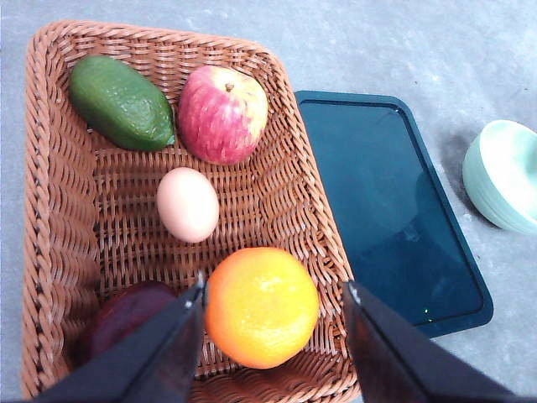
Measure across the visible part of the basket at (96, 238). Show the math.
Physical span ≈ 19.8 cm
Opposite edges: (24, 210), (331, 214)
Apparent span = √((331 - 24)² + (214 - 210)²) = 307 px
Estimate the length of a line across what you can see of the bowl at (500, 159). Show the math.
Physical span ≈ 12.6 cm
Opposite edges: (500, 120), (500, 227)
Apparent span = 227 - 120 = 107 px
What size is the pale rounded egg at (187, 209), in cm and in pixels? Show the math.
Physical span ≈ 5.6 cm
Opposite edges: (187, 168), (187, 242)
Apparent span = 242 - 168 = 74 px
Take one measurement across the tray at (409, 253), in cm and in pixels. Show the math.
Physical span ≈ 27.1 cm
Opposite edges: (339, 93), (443, 334)
Apparent span = √((443 - 339)² + (334 - 93)²) = 262 px
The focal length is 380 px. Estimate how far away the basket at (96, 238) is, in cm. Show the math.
Depth = focal length · physical span / apparent span = 380 · 19.8 / 307 = 24.5 cm
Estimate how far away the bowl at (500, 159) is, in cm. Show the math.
Depth = focal length · physical span / apparent span = 380 · 12.6 / 107 = 44.7 cm
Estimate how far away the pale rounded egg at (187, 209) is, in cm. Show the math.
Depth = focal length · physical span / apparent span = 380 · 5.6 / 74 = 28.8 cm
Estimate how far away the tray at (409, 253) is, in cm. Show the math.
Depth = focal length · physical span / apparent span = 380 · 27.1 / 262 = 39.3 cm
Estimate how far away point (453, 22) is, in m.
0.622
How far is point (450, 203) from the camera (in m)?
0.433
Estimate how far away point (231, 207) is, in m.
0.323
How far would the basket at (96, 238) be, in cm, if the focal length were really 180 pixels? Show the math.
Depth = focal length · physical span / apparent span = 180 · 19.8 / 307 = 11.6 cm
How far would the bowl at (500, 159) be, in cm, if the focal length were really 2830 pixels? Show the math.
Depth = focal length · physical span / apparent span = 2830 · 12.6 / 107 = 333.3 cm
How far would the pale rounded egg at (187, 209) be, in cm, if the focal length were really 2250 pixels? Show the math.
Depth = focal length · physical span / apparent span = 2250 · 5.6 / 74 = 170.3 cm
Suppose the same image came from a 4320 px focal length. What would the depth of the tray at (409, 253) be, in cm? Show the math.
Depth = focal length · physical span / apparent span = 4320 · 27.1 / 262 = 446.8 cm
